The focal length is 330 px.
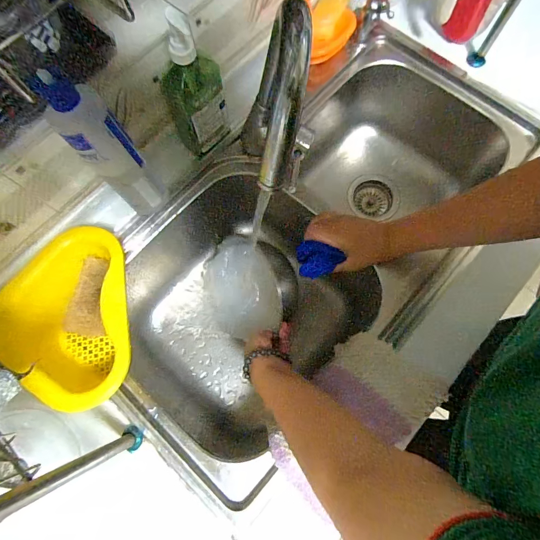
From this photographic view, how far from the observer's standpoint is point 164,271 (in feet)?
2.194

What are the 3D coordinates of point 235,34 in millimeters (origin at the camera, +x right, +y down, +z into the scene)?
(-54, -370, 524)

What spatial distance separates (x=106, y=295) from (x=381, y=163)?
2.002 ft

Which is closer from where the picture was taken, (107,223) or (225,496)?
(225,496)

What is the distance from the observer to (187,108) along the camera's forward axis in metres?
0.453

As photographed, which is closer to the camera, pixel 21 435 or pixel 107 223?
pixel 21 435

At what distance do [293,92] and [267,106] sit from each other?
0.570ft

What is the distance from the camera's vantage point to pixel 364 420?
43.3 centimetres

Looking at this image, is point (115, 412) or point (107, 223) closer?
point (115, 412)

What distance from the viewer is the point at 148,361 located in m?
0.641

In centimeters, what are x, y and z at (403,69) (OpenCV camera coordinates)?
(24.2, -36.5, 60.9)

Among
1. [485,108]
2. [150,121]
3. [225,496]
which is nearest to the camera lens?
[225,496]

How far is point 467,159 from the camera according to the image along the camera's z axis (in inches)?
24.78

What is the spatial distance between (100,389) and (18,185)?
0.269m

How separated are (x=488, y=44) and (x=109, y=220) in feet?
2.266

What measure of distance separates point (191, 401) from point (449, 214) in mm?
525

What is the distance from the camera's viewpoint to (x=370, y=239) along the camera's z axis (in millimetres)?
452

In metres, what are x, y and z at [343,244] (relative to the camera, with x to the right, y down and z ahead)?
(0.101, -0.034, 0.460)

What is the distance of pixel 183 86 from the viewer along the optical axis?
1.405 ft

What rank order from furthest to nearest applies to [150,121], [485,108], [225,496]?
[485,108], [150,121], [225,496]

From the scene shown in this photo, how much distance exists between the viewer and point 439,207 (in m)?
0.421

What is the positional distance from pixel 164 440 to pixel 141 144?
1.408 ft

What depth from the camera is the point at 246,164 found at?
554 mm
